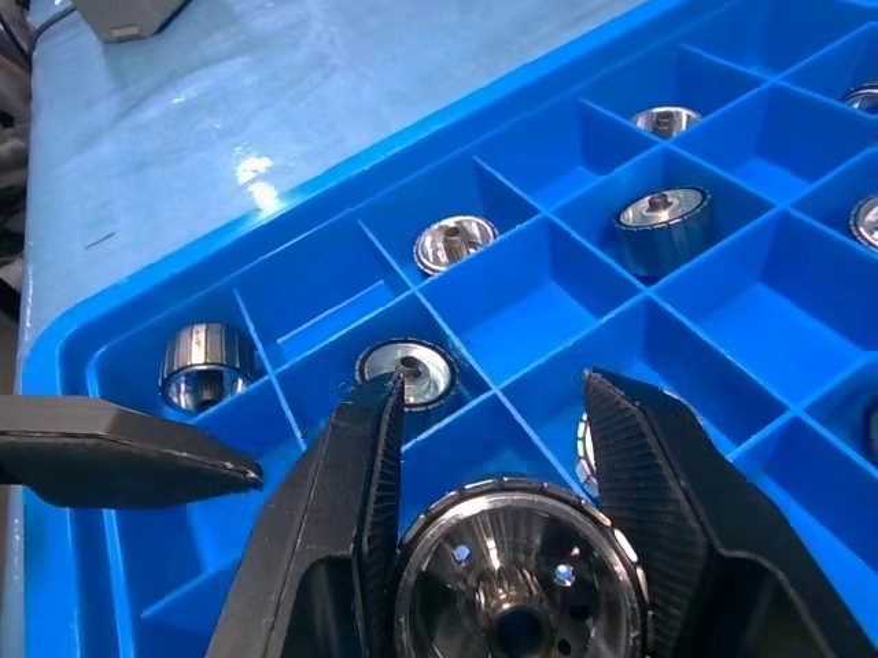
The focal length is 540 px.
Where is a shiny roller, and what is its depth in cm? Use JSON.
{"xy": [519, 575], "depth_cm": 7.4}
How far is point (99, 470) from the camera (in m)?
0.112
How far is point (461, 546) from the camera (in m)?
0.077
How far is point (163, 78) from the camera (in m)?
0.487
